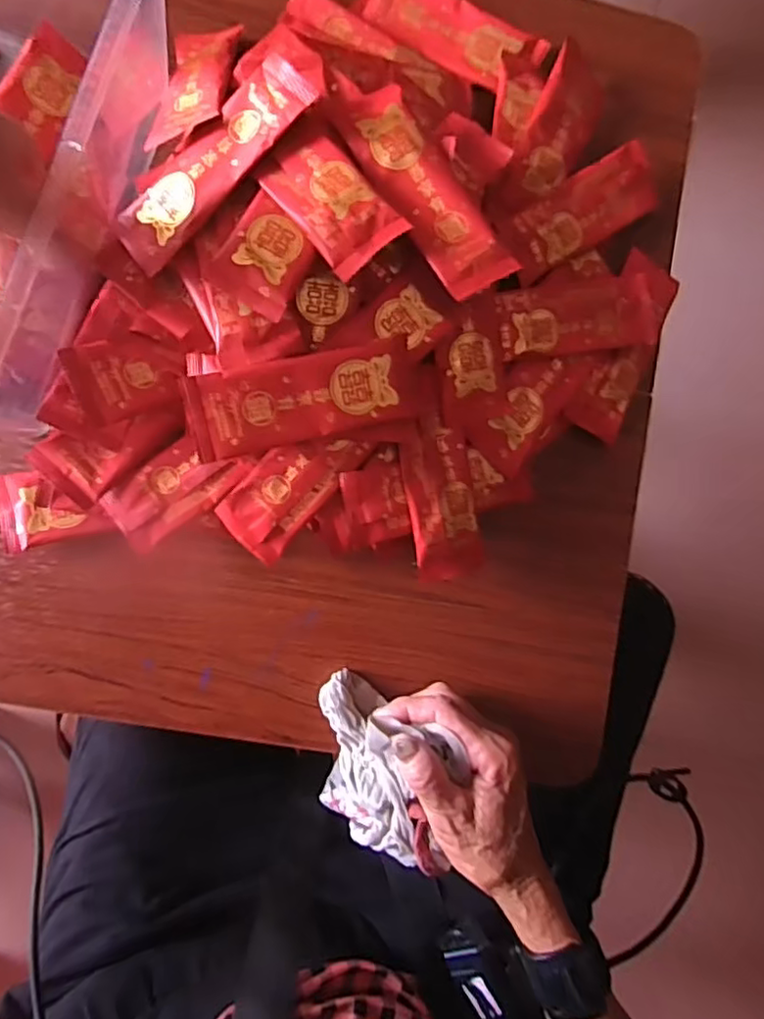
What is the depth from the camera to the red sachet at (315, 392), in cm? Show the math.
Edge pixels: (186, 421), (416, 377)
True size across the line of sight ≈ 13.9 cm
Apparent size = √((416 - 186)² + (421 - 377)²) = 234 px
Focal length ≈ 630 px
Depth = focal length · true size / apparent size = 630 · 13.9 / 234 = 37.4 cm
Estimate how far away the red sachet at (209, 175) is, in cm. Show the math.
Edge pixels: (314, 52), (129, 252)
True size across the line of sight ≈ 15.5 cm
Apparent size = √((314 - 129)² + (252 - 52)²) = 272 px
Depth = focal length · true size / apparent size = 630 · 15.5 / 272 = 35.9 cm
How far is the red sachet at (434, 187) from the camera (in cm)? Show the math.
Edge pixels: (335, 70), (482, 291)
True size across the line of sight ≈ 15.1 cm
Apparent size = √((482 - 335)² + (291 - 70)²) = 265 px
Depth = focal length · true size / apparent size = 630 · 15.1 / 265 = 35.9 cm
